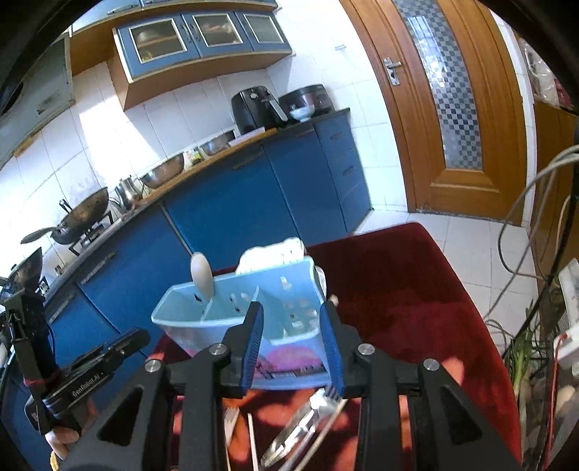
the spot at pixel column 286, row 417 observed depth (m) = 0.200
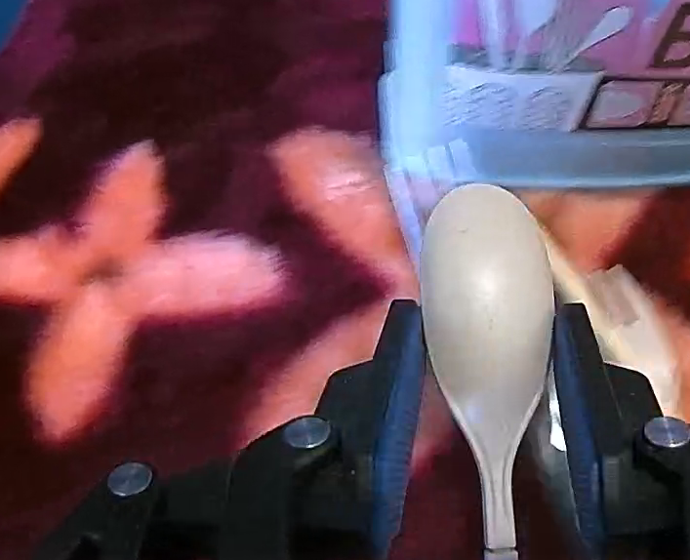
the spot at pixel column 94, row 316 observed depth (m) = 0.170
